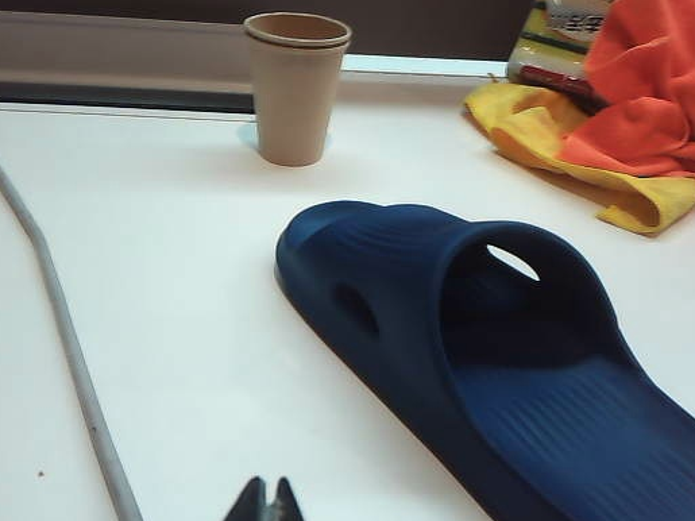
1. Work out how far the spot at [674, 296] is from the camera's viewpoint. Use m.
Depth: 0.383 m.
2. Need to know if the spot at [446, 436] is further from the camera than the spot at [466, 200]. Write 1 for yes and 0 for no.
0
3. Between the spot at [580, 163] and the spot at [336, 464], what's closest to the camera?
The spot at [336, 464] is closer to the camera.
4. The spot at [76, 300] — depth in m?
Around 0.322 m.
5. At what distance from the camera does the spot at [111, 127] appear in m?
Maybe 0.506 m.
